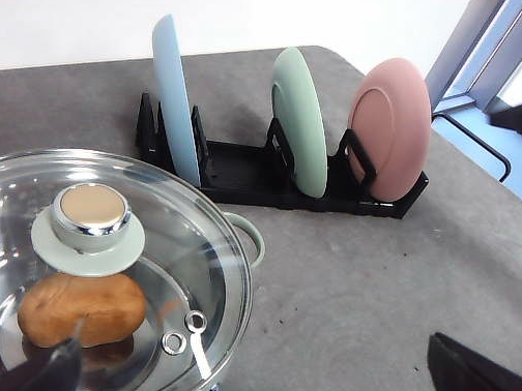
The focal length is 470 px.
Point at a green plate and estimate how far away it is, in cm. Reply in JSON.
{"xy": [299, 123], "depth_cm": 57.0}
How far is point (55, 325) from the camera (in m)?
0.354
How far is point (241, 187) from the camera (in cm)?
66.0
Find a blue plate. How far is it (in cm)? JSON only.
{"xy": [173, 96], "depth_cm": 49.0}
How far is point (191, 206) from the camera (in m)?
0.423
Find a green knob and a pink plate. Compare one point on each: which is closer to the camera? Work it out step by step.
Green knob: pixel (89, 218), depth ≈ 29.3 cm
Pink plate: pixel (389, 127), depth ≈ 62.6 cm
Comparison: 29.3 < 62.6
Closer: green knob
